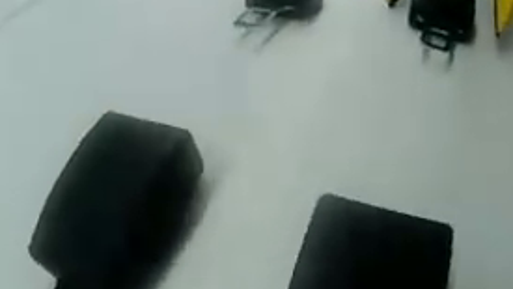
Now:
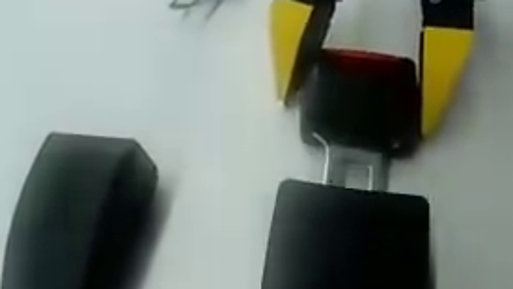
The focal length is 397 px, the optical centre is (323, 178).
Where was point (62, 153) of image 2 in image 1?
[115, 131]
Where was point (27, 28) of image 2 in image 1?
[90, 20]
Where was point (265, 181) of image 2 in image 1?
[308, 192]
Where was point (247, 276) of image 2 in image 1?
[275, 276]
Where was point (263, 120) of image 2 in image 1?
[314, 135]
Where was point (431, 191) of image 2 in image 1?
[460, 223]
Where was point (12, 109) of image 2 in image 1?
[66, 89]
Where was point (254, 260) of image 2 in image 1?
[284, 262]
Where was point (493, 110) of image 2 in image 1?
out of view
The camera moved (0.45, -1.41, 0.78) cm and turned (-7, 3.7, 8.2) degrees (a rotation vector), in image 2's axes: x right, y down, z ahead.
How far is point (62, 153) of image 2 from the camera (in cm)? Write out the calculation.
Match in image 1: (115, 131)
Lens distortion: too large to triangulate
Depth by eye ≈ 13.4 cm
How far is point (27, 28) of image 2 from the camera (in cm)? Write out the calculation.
Match in image 1: (90, 20)
Lens distortion: too large to triangulate
Depth by eye ≈ 23.5 cm
